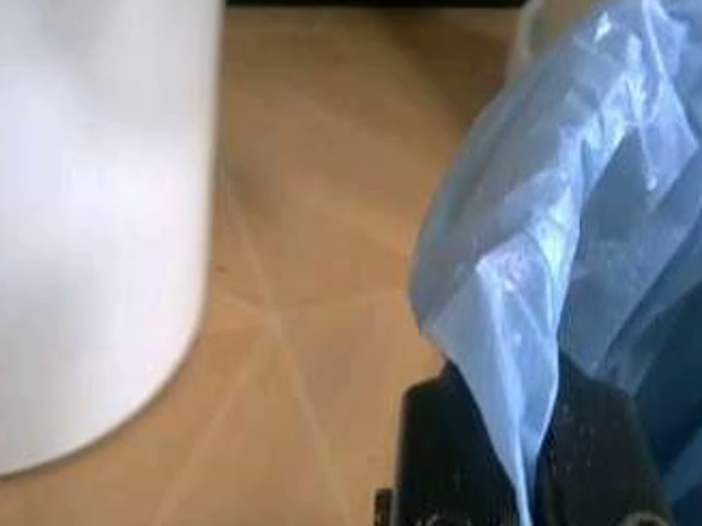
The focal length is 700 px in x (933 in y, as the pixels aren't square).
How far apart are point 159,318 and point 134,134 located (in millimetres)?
137

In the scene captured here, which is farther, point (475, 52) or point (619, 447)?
point (475, 52)

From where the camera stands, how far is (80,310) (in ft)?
1.60

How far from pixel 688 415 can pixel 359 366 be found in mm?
476

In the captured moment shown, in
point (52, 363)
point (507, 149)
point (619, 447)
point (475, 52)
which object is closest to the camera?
point (619, 447)

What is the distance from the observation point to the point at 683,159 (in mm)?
144

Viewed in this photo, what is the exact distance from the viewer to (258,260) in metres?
0.71

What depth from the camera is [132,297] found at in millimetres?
519

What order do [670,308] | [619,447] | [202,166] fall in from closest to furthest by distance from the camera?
[619,447] < [670,308] < [202,166]

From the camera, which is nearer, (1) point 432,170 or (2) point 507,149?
(2) point 507,149

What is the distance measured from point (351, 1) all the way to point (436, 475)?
3.308 ft

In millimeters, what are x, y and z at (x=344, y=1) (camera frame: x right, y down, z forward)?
(-4, -285, 1058)

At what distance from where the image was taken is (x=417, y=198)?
0.82 metres

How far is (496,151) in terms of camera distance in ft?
0.41

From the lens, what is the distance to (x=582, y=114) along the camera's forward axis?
12.2 cm

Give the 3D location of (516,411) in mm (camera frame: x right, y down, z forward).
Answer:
(24, 16, 98)

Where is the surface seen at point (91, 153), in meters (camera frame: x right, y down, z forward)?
(-0.150, -0.047, 0.438)

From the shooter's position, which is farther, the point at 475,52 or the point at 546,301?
the point at 475,52

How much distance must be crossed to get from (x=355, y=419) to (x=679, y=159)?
0.49 metres

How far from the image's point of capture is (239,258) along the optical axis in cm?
71.3

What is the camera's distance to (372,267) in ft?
2.43

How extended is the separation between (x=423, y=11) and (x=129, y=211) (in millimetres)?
726

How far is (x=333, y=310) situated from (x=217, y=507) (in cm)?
20.3
